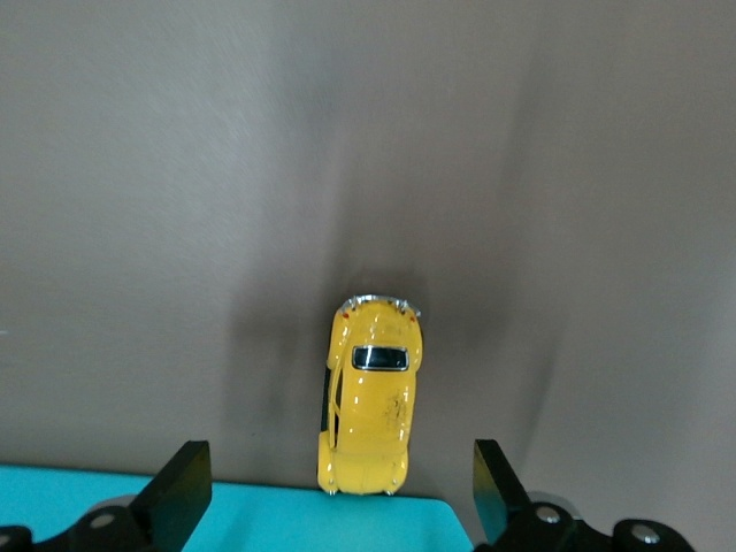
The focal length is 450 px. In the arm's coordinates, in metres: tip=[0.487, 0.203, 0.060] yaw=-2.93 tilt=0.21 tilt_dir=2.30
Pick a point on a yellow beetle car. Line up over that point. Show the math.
Yellow beetle car: pixel (374, 357)
Where the gripper would land: (339, 396)
Offset right in the picture ~ 0.016 m
Offset up in the picture ~ 0.018 m
Picture right, in the arm's axes = (cos(yaw), sin(yaw)) = (cos(-2.93), sin(-2.93)) = (-0.978, -0.210)
Picture up, in the arm's axes = (-sin(yaw), cos(yaw)) = (0.210, -0.978)
Move = offset right * picture right + offset up * picture up = 0.016 * (-0.978, -0.210) + 0.018 * (0.210, -0.978) = (-0.012, -0.021) m
New position = tip + move = (0.487, 0.203) + (-0.012, -0.021) = (0.475, 0.182) m
Distance to move = sqrt((-0.012)**2 + (-0.021)**2) = 0.024 m
Lined up before the move (within 0.02 m)? 0.024 >= 0.02, so no
